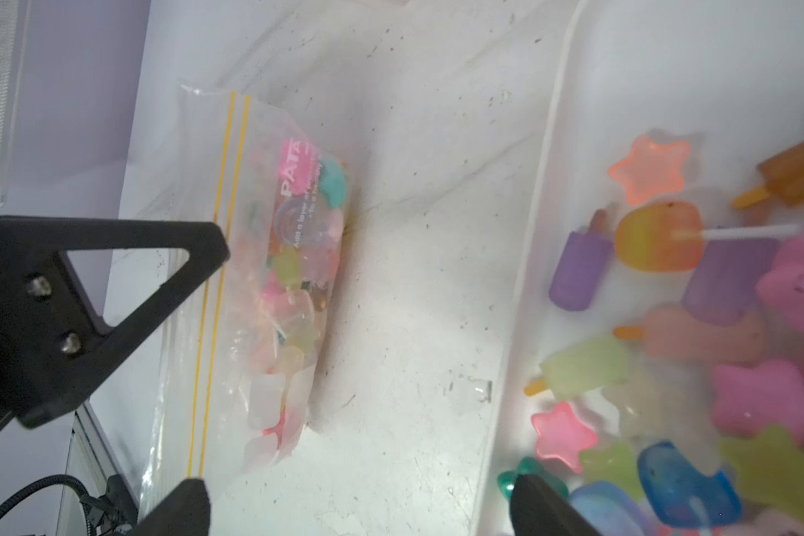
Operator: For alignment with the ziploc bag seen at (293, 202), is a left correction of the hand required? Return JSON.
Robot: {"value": true}
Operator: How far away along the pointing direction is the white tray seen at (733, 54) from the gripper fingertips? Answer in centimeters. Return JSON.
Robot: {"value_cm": 7.2}
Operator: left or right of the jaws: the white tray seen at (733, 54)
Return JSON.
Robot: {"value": "right"}
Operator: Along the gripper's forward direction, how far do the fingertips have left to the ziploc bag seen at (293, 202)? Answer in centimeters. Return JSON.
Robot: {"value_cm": 11.7}
